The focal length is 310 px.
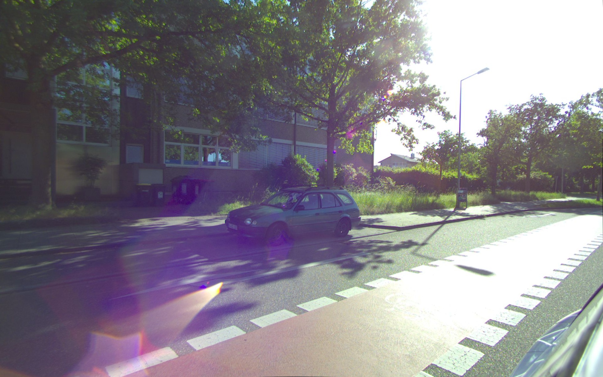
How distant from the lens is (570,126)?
35632mm

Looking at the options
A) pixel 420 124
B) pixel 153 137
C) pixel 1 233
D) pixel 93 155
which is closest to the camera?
pixel 1 233

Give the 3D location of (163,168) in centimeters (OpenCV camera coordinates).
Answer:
(-669, -78, 1552)

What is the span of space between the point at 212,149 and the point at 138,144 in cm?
713

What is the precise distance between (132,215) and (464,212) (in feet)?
51.1

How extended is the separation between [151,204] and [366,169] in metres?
21.9

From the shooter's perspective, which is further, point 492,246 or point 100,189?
point 100,189

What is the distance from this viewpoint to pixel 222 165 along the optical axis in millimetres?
21490

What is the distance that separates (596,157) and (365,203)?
86.4ft

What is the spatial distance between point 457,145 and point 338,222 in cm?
1798

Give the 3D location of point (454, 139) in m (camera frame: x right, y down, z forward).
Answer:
(11.50, -3.21, 22.80)

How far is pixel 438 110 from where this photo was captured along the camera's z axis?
56.0 ft

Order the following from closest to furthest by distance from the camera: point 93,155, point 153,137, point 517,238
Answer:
point 517,238
point 93,155
point 153,137

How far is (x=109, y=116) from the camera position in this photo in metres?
16.9

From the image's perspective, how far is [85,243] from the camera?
6.90m

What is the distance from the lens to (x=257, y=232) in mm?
7430

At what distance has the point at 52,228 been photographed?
8.14 m

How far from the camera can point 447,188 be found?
29415mm

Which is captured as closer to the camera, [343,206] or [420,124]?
[343,206]

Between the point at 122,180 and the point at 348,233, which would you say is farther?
the point at 122,180

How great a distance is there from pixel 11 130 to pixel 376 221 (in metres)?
17.3

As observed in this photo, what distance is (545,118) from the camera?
120 ft

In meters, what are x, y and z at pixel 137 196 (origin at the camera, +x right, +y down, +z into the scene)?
(-7.50, 0.52, 14.62)
